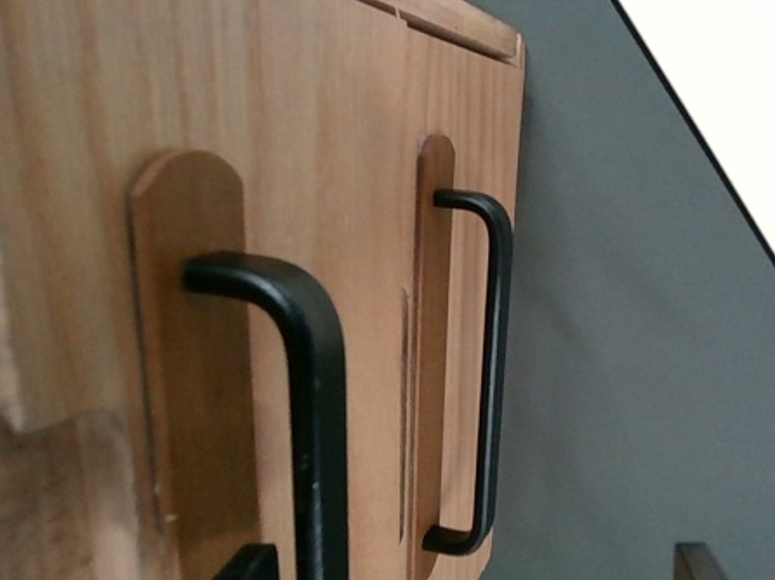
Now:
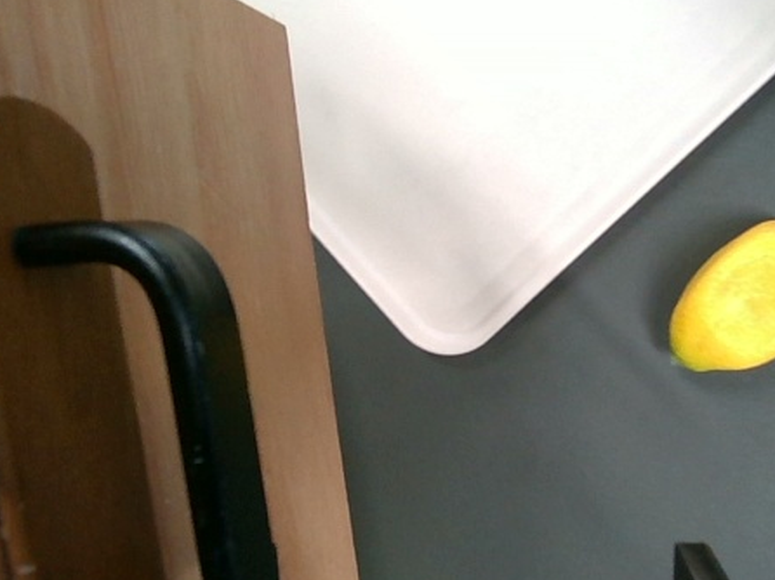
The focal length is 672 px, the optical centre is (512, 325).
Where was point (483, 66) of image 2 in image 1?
out of view
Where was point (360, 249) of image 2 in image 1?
out of view
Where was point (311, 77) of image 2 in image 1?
out of view
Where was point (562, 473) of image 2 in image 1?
out of view
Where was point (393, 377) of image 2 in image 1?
out of view
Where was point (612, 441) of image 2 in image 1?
out of view
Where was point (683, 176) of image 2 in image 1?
out of view
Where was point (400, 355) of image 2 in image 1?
out of view
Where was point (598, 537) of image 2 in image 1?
out of view
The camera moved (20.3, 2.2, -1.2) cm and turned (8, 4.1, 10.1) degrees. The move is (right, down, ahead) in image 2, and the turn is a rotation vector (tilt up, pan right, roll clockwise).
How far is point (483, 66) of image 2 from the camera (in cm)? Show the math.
Match in image 1: out of view, so can't triangulate
Estimated depth ≈ 35.5 cm
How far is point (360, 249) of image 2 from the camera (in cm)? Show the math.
Match in image 1: out of view, so can't triangulate
Estimated depth ≈ 38.5 cm
